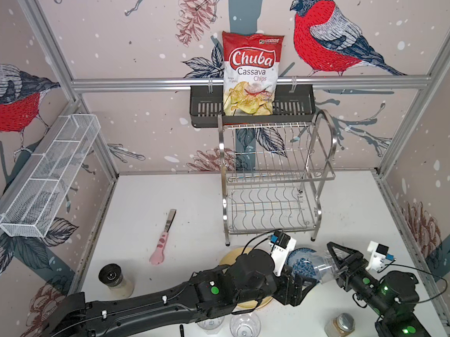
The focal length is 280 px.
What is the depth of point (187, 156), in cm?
121.8
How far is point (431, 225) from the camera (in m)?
0.97
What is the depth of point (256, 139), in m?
1.17
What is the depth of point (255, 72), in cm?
85.4
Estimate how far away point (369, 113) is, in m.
1.08
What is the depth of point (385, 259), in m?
0.71
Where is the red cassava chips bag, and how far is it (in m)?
(251, 60), 0.842 m
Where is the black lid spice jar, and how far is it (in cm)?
(111, 274), 81.2 cm
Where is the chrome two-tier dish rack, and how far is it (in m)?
(275, 185), 1.119 m
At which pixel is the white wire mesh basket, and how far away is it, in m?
(49, 174), 0.803 m
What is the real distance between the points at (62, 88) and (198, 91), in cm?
45.0
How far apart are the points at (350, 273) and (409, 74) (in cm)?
72.9
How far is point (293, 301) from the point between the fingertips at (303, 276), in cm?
9.7
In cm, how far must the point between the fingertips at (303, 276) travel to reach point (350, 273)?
10.8
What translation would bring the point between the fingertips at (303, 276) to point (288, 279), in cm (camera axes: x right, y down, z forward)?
-5.5, -2.1, -9.5
